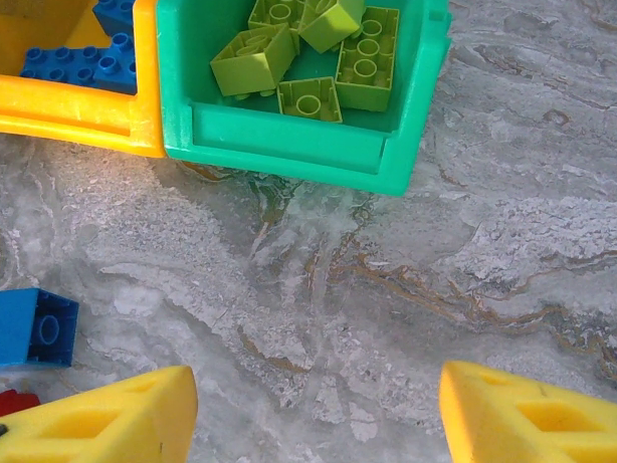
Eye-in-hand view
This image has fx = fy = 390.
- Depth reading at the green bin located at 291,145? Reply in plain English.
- The green bin located at 291,145 appears at a camera distance of 18.6 centimeters.
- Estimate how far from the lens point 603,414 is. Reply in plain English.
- The estimated depth of point 603,414 from the camera is 6.4 centimeters.
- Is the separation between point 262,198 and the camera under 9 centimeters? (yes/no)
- No
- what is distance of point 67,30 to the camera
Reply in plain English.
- From the lens, point 67,30 is about 26.2 centimeters away.
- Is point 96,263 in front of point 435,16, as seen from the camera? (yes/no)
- No
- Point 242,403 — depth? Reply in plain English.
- The estimated depth of point 242,403 from the camera is 17.9 centimeters.
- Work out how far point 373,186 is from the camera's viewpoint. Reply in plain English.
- In camera coordinates, point 373,186 has a depth of 18.7 centimeters.
